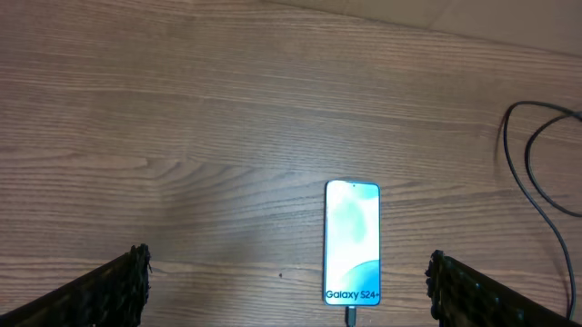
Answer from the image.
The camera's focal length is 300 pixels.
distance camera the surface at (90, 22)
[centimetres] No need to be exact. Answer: ~39 cm
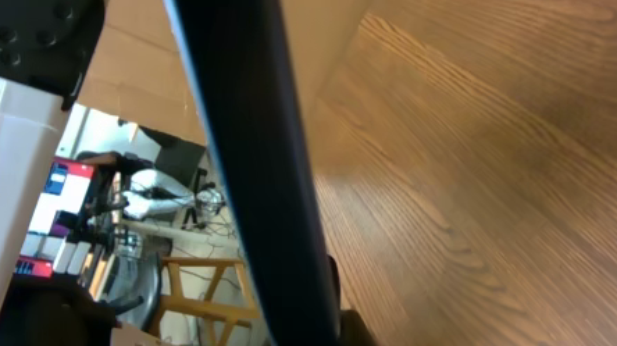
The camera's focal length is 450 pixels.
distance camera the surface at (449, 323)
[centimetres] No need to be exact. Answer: ~50 cm
